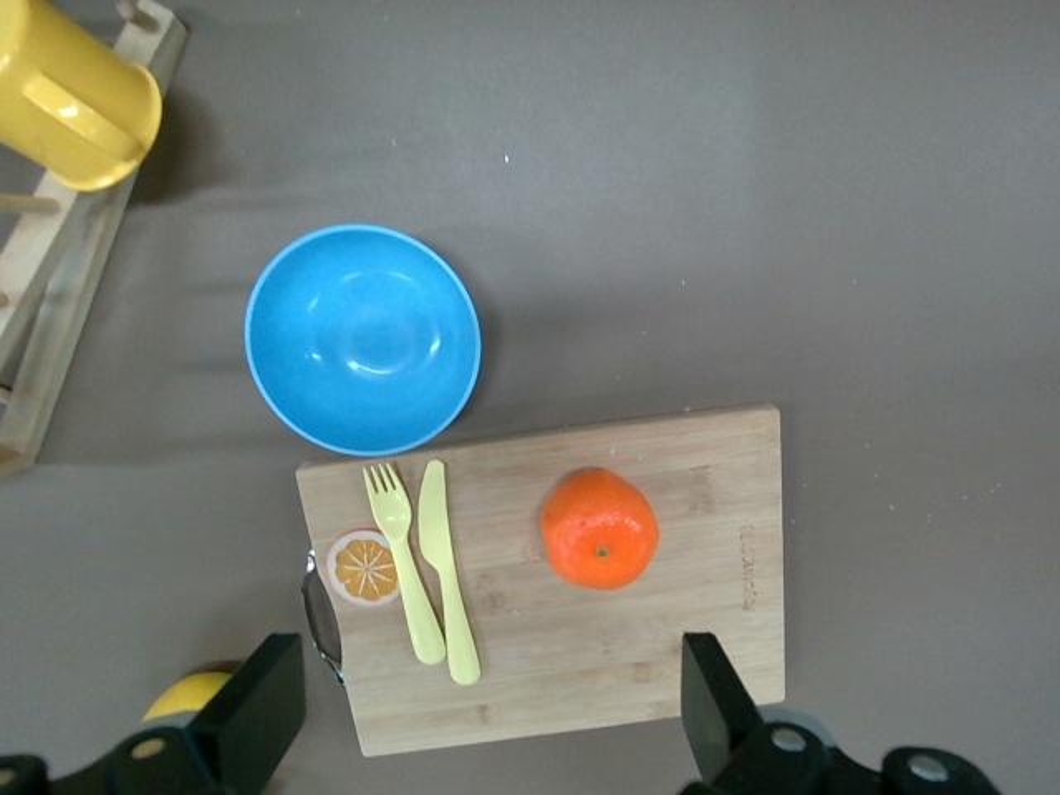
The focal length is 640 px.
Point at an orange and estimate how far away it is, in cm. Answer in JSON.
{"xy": [598, 520], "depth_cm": 38.6}
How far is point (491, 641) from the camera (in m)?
0.466
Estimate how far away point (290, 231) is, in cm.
40.1
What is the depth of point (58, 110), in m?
0.282
